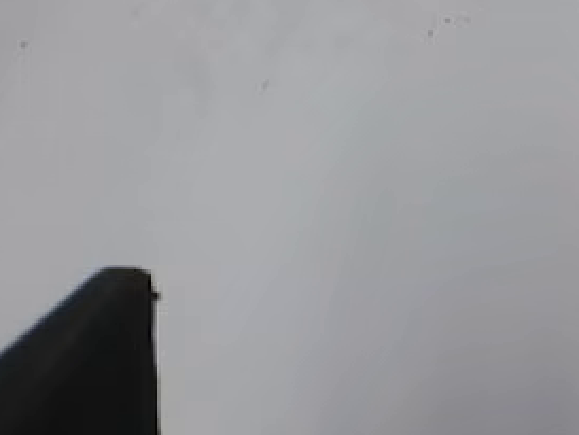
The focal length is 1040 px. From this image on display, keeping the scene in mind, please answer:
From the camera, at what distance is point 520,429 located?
35.9 cm

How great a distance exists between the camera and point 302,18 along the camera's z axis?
0.457 meters

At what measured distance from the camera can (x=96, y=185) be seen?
41.5 centimetres

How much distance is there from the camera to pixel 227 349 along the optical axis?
0.379 meters

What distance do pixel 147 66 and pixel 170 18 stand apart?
0.029 metres

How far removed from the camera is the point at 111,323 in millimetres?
107

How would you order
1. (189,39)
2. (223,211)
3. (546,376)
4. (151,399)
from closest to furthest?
(151,399) < (546,376) < (223,211) < (189,39)

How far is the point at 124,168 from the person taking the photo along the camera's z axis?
16.48 inches

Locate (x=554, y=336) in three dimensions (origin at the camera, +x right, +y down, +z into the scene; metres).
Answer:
(0.096, 0.044, 0.376)

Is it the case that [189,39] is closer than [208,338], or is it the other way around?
[208,338]

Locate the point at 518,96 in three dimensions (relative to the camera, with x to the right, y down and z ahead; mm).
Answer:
(97, -51, 432)

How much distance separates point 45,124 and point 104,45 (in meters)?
0.045

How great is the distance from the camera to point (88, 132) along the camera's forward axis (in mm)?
428

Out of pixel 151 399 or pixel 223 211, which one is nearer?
pixel 151 399

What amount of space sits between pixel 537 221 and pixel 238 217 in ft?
0.380

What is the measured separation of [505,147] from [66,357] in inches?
13.34

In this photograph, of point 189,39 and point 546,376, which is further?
point 189,39

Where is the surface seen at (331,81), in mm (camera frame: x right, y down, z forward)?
(18, -57, 438)

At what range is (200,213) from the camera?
407 mm

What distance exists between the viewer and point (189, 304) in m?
0.388

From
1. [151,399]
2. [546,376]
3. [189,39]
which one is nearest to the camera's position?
[151,399]

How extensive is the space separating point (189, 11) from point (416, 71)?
103mm

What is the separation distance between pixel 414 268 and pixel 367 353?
3.8 cm
